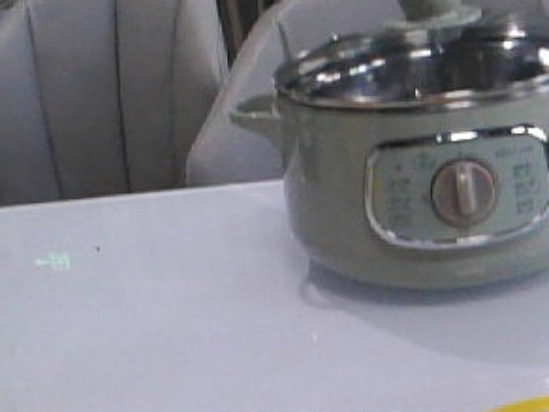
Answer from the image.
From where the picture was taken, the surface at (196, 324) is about 65.2 centimetres away.
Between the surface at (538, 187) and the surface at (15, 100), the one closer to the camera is the surface at (538, 187).
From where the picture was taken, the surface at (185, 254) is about 77.4 centimetres away.
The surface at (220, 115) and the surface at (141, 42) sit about 59.0 centimetres from each other.
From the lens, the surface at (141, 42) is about 155.9 centimetres away.
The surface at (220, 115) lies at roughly 101.7 centimetres from the camera.
